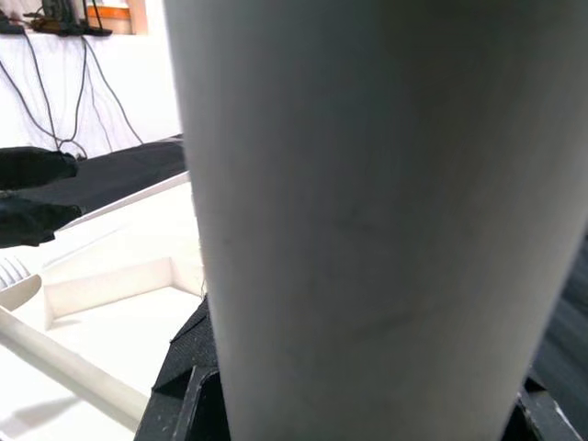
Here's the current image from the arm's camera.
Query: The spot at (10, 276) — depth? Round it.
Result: 29 centimeters
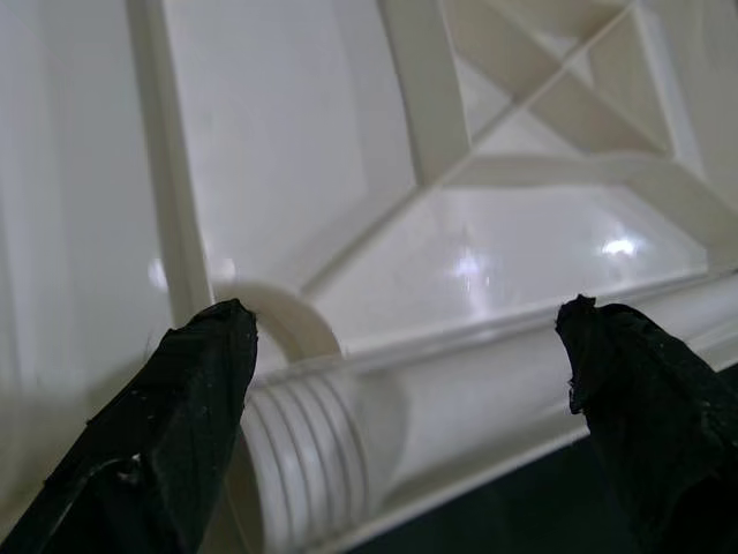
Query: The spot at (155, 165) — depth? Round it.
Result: 14 centimeters
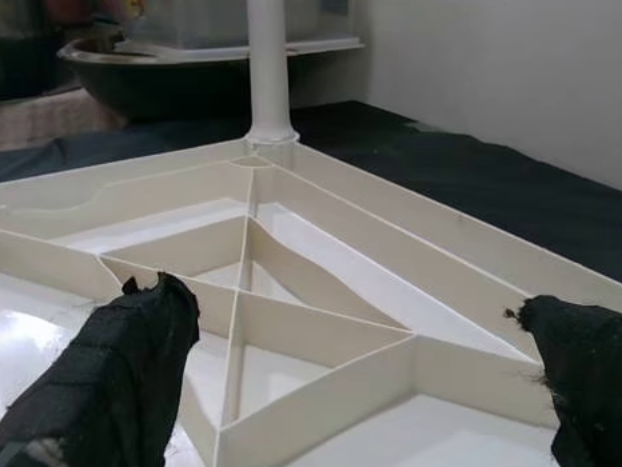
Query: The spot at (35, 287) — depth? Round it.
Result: 35 centimeters
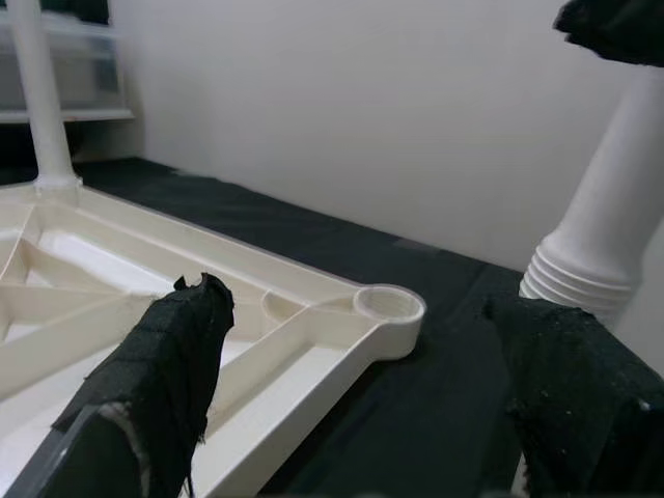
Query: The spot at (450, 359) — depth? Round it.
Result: 33 centimeters
